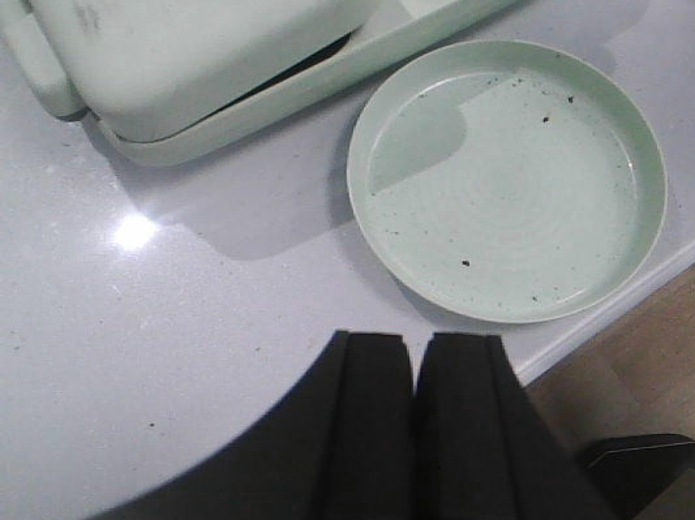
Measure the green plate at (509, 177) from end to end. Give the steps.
Real span: about 18.4 cm
Edges: (348, 182), (665, 182)
Span in pixels = 665 - 348 = 317 px
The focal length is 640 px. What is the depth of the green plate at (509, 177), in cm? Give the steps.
Depth = focal length * real span / span in pixels = 640 * 18.4 / 317 = 37.1 cm
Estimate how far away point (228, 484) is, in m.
0.071
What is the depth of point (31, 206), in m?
0.373
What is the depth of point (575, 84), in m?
0.409
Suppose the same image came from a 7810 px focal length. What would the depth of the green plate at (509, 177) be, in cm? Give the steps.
Depth = focal length * real span / span in pixels = 7810 * 18.4 / 317 = 453.3 cm
